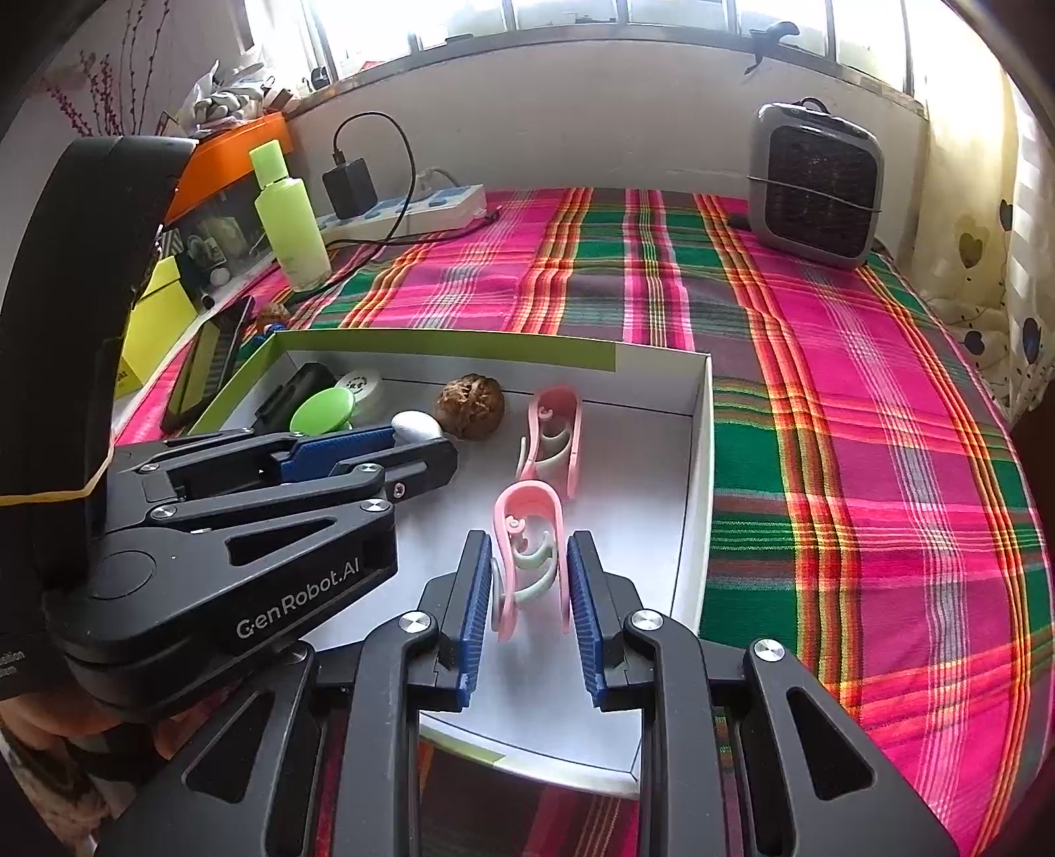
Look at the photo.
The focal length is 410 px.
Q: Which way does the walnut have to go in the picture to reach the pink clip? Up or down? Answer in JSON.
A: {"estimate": "down"}
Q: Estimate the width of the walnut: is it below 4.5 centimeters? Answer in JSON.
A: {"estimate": true}
